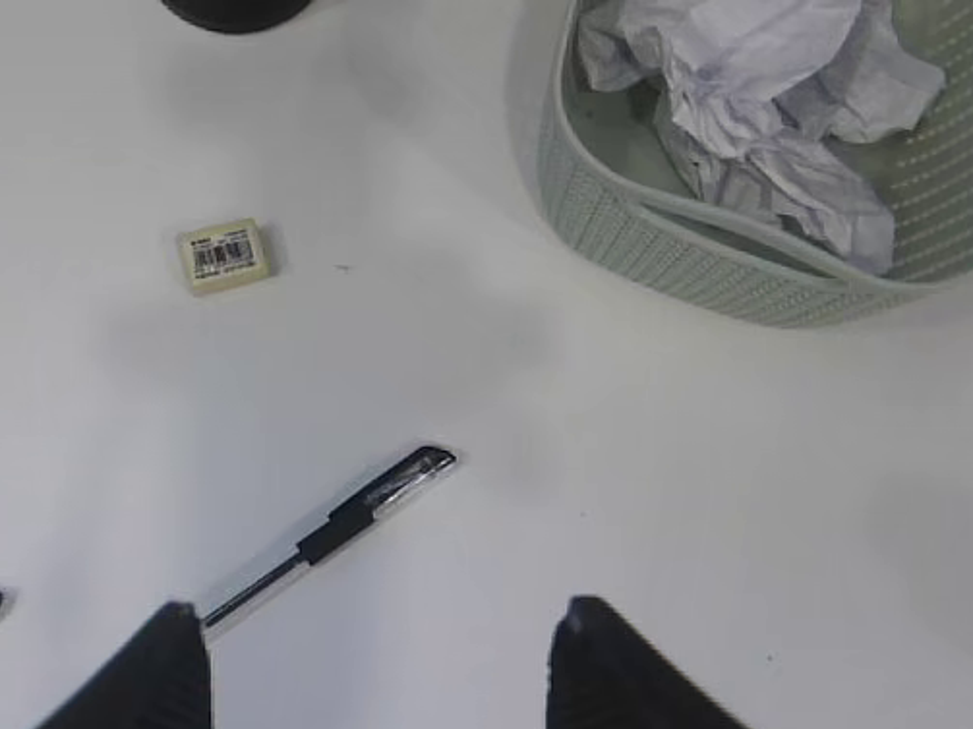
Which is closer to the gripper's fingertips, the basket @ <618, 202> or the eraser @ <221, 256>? basket
